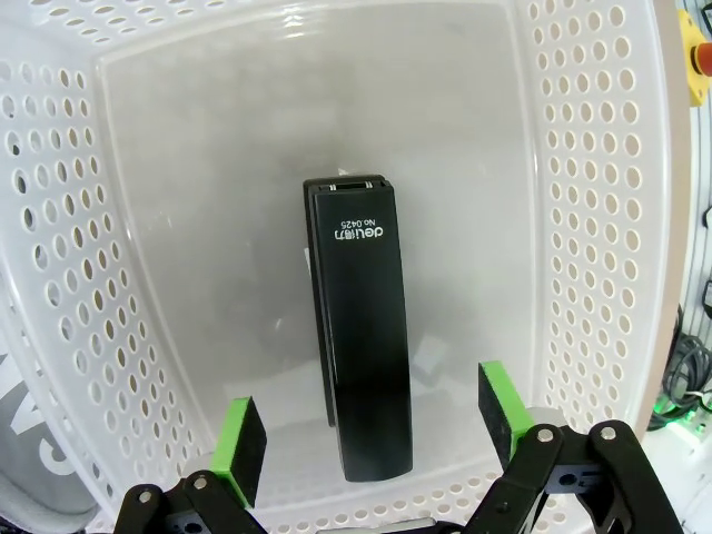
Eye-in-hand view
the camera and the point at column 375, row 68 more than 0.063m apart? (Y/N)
Y.
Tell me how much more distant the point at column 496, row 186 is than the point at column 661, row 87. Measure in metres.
0.077
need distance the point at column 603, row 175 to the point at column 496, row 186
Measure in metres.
0.051
